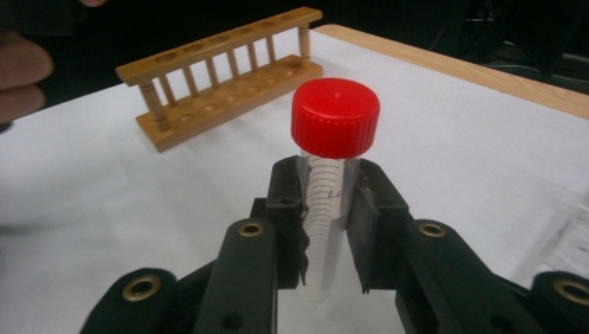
To hold on to the wooden rack at (177, 121) for as long as possible while panning, which way should the camera go, right or left?
[a] right
[b] left
Answer: b
Which side, right or left, should the arm veer to deliberately nudge the wooden rack at (177, 121)?
[a] right
[b] left
Answer: b
